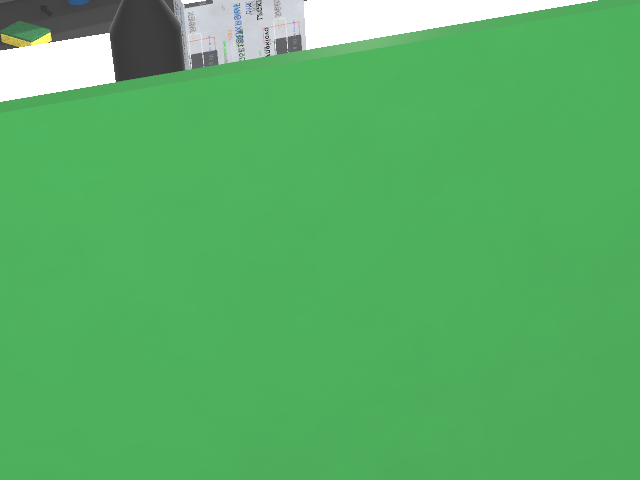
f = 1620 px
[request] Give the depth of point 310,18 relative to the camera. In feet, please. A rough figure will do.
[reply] 8
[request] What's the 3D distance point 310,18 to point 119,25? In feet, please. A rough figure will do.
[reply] 2
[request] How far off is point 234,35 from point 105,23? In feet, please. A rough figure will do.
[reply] 4
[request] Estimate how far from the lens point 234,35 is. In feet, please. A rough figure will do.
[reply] 7
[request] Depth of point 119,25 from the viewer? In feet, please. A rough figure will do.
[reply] 6
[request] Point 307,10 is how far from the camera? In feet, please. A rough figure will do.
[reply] 8
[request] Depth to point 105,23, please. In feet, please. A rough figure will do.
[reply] 11
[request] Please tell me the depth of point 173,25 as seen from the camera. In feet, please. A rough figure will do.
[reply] 6
